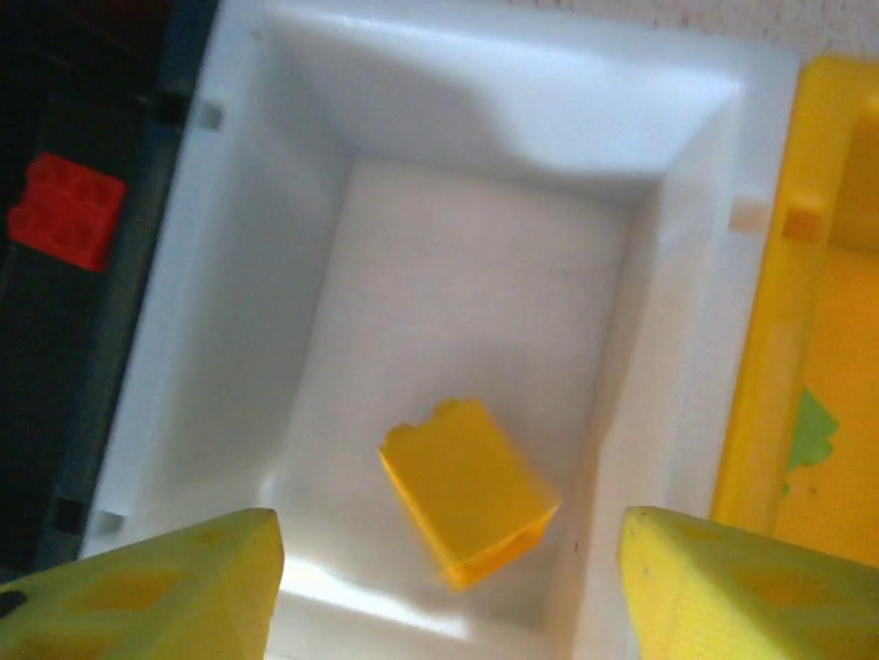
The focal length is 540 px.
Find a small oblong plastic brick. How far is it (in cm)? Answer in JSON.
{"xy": [470, 492], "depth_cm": 14.3}
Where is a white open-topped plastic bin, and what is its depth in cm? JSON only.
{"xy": [453, 103], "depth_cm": 13.8}
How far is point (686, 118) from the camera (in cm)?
11.9
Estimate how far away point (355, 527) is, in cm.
18.2
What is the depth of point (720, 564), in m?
0.07
